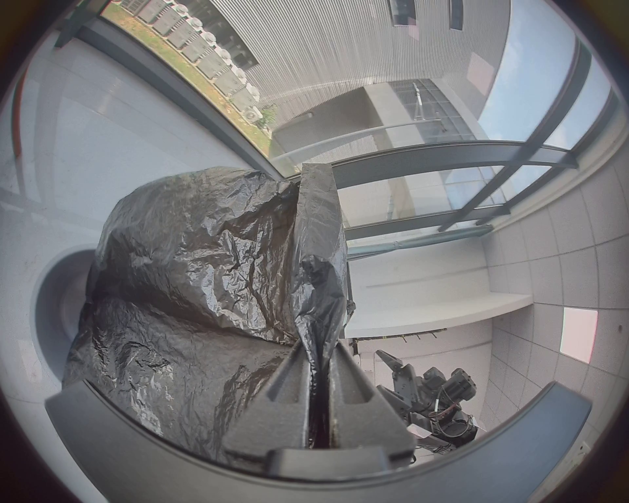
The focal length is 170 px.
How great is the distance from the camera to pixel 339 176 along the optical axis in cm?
93.3
